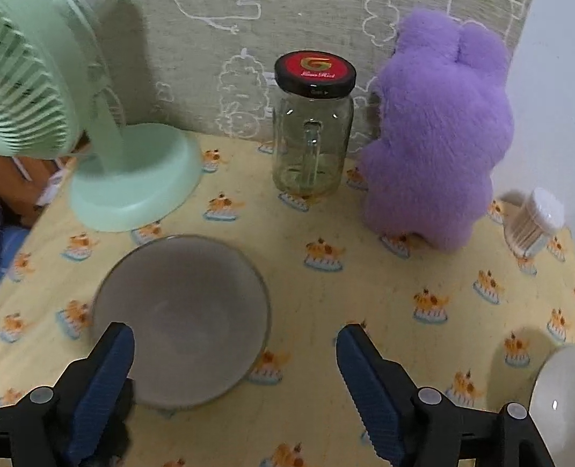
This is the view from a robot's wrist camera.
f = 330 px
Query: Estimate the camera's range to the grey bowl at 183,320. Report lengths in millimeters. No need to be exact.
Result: 238 mm.
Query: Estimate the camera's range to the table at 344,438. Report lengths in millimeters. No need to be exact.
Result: 221 mm.
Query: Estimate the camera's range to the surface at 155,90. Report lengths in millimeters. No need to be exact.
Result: 379 mm.
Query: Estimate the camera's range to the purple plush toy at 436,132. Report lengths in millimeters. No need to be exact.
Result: 248 mm.
